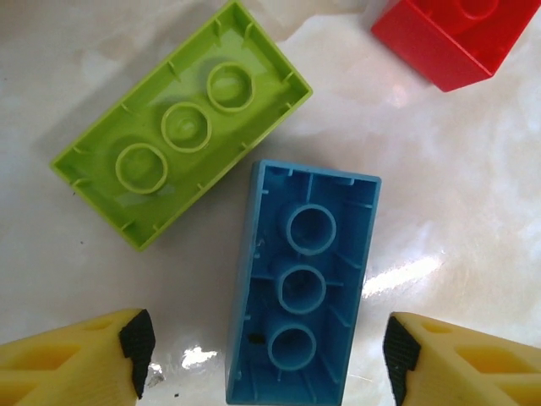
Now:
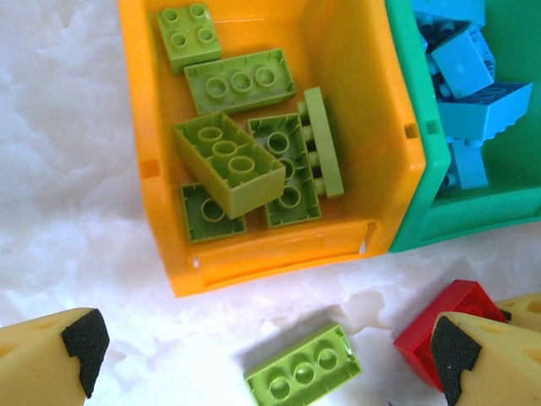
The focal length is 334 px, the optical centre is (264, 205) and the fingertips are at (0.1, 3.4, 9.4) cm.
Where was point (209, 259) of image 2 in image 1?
out of view
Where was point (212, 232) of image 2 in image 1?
out of view
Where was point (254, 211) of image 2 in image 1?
out of view
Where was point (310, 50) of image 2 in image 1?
out of view
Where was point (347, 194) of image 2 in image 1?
out of view
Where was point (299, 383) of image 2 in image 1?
[183, 149]
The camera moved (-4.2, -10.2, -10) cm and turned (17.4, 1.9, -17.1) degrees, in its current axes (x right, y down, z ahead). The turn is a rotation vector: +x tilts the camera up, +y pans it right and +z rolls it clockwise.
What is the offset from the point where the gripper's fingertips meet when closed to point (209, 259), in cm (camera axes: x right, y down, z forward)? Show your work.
In image 1: out of view, so can't triangulate
Estimated depth ≈ 15.9 cm
Right of the camera = (x - centre x) * depth / focal length = (209 - 264) * 15.9 / 334 = -2.6 cm
Down from the camera = (y - centre y) * depth / focal length = (259 - 205) * 15.9 / 334 = 2.6 cm
Offset = (right, down, depth) - fingertips = (-2.6, 2.6, 15.9) - (0.1, 3.4, 9.4) = (-2.7, -0.8, 6.5) cm
Would closing now pinch that exact spot? no
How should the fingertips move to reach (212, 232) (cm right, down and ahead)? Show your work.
In image 1: out of view, so can't triangulate
Estimated depth ≈ 18.2 cm
Right of the camera = (x - centre x) * depth / focal length = (212 - 264) * 18.2 / 334 = -2.8 cm
Down from the camera = (y - centre y) * depth / focal length = (232 - 205) * 18.2 / 334 = 1.5 cm
Offset = (right, down, depth) - fingertips = (-2.8, 1.5, 18.2) - (0.1, 3.4, 9.4) = (-2.9, -1.9, 8.8) cm
Would closing now pinch that exact spot? no
